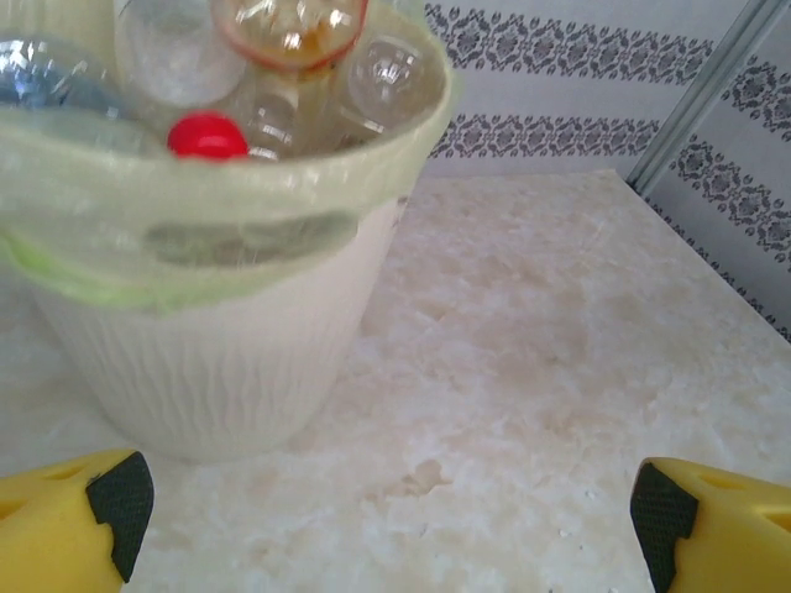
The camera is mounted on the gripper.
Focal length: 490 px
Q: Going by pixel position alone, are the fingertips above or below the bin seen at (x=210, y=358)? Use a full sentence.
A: In the image, the fingertips are below the bin seen at (x=210, y=358).
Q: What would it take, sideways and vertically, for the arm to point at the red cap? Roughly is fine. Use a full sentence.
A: The alignment correction needed for the red cap in the gripper's own frame is 7cm left and 5cm up.
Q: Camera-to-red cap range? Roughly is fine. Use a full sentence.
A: Relative to the camera, the red cap sits at a depth of 19cm.
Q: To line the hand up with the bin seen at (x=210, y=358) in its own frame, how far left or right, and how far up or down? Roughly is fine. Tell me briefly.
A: It's 10cm left and 7cm down in the gripper's frame.
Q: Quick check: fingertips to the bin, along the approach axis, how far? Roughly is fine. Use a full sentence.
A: Along the tool axis, the bin sits beyond the tool tip by 16cm.
